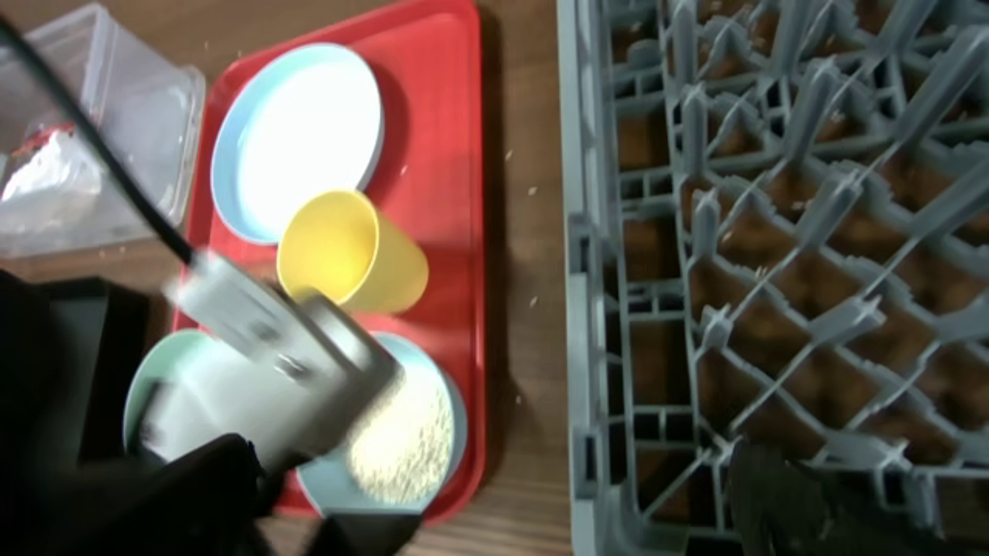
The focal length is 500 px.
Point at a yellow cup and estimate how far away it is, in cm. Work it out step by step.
Location: (348, 255)
Edges: (283, 234), (427, 268)
Size in pixels = sqrt((427 - 283)^2 + (268 - 234)^2) = 148 px
Actual size: about 9.7 cm
Distance from the camera = focal length * actual size / size in pixels = 500 * 9.7 / 148 = 32.8 cm
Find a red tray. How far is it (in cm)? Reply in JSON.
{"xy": [418, 37], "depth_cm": 42.6}
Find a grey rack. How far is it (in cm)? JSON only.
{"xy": [808, 99], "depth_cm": 22.7}
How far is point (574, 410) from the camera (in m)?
0.212
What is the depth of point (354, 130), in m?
0.423
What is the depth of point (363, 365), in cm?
15.6
